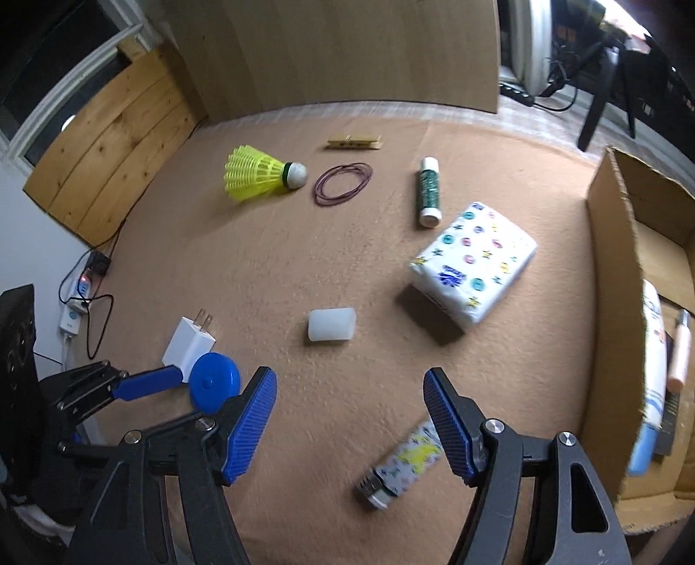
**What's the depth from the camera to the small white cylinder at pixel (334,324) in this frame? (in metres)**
0.173 m

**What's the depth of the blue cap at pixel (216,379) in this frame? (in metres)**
0.180 m

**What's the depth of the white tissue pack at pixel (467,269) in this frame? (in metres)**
0.144 m

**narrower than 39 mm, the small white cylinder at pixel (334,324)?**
yes

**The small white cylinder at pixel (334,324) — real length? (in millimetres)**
31 mm

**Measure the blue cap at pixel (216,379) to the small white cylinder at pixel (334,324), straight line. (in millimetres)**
102 mm

